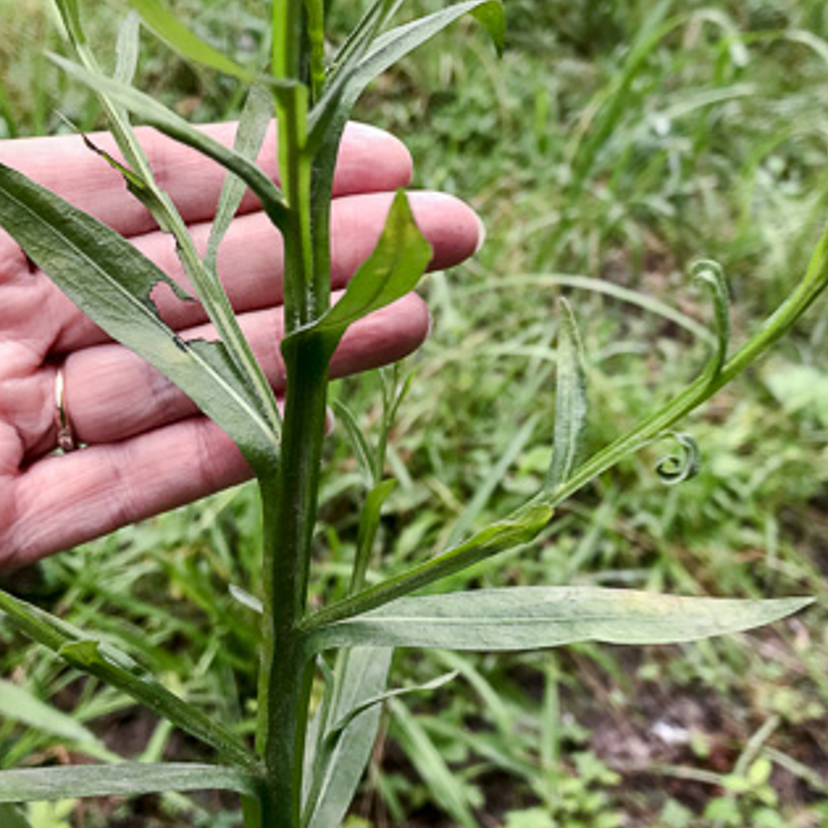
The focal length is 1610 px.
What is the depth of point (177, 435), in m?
0.373
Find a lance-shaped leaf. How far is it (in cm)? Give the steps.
Pixel: (550, 619)
Endpoints: (308, 634), (808, 598)
Size in the image = sqrt((808 - 308)^2 + (634 - 598)^2) = 501 px
True size ≈ 8.2 cm
Distance from the camera = focal length * true size / size in the image = 1610 * 8.2 / 501 = 26.4 cm
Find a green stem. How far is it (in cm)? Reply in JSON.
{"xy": [285, 595], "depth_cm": 26.8}
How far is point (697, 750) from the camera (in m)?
0.500
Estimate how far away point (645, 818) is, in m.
0.479
